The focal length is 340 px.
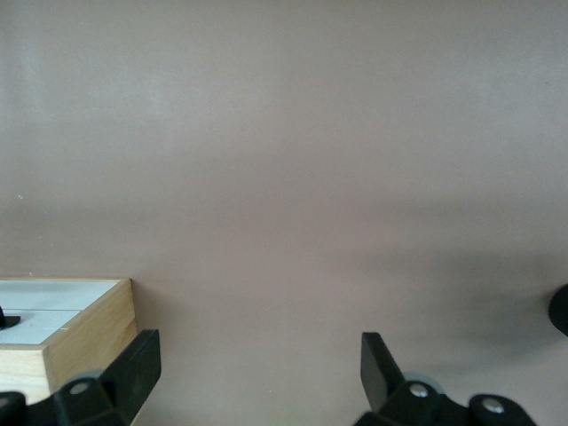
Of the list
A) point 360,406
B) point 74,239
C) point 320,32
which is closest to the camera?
point 320,32

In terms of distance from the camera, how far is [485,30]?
1.578 ft

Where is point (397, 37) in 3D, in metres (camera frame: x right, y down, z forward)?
(0.158, -0.253, 0.487)

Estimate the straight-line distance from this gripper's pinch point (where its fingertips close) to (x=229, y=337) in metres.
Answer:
0.484

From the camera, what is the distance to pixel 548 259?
55.5cm

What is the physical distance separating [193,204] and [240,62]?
23.0 centimetres

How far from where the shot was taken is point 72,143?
0.542m

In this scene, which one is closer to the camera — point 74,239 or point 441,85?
point 441,85

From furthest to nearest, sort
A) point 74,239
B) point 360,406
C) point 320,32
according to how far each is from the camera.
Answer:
1. point 360,406
2. point 74,239
3. point 320,32

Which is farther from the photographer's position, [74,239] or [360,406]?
[360,406]

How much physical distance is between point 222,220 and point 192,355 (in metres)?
0.263

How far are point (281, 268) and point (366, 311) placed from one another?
0.538 ft

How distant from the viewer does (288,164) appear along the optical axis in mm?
535

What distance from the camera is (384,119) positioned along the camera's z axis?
51.4 centimetres

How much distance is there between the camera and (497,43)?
484 millimetres

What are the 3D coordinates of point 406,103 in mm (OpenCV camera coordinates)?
(177, -165, 507)

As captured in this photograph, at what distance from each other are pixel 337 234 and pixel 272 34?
318 mm

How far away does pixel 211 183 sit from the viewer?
548 mm

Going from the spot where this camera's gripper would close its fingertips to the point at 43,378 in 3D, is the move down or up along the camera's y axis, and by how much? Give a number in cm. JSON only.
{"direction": "down", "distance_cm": 12.9}

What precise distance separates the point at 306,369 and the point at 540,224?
46.0cm

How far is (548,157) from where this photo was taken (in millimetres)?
518

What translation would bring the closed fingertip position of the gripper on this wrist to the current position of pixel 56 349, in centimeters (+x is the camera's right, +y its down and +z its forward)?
(-26.2, 10.0, 23.9)

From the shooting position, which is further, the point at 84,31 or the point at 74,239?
the point at 74,239

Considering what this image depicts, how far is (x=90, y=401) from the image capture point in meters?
0.101

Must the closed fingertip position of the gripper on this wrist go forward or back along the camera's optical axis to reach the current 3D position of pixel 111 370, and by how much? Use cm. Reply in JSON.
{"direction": "back", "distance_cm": 4.7}

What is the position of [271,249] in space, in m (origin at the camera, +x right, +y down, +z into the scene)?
(-0.025, 0.059, 0.569)

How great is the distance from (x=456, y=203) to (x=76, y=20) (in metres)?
0.637
